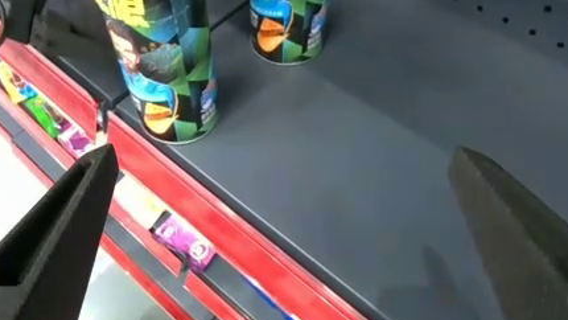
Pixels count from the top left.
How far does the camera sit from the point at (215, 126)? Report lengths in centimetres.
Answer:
34.7 cm.
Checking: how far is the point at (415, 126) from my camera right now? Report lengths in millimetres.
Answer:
358 mm.
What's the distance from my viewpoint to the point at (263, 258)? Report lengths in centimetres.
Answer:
30.1 cm.
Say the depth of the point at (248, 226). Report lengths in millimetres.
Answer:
303 mm.
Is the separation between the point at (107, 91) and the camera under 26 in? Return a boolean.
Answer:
True
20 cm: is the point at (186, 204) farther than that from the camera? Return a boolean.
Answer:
True
